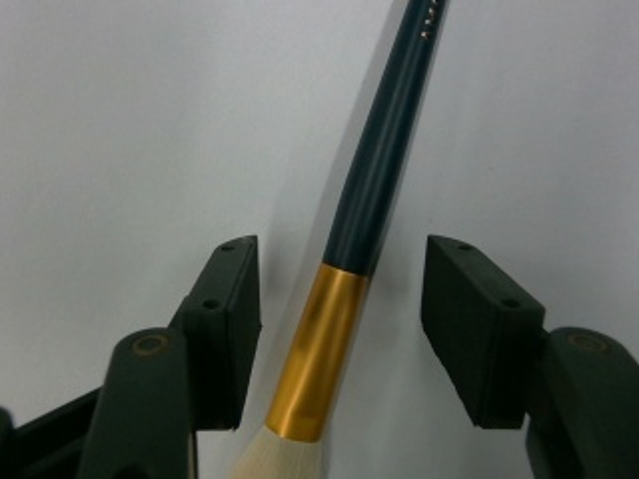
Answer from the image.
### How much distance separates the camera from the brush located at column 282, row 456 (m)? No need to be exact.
0.11

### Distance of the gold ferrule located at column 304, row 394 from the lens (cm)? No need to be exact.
11

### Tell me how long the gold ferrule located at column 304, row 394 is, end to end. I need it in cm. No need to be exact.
4

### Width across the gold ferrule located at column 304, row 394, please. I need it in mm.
14

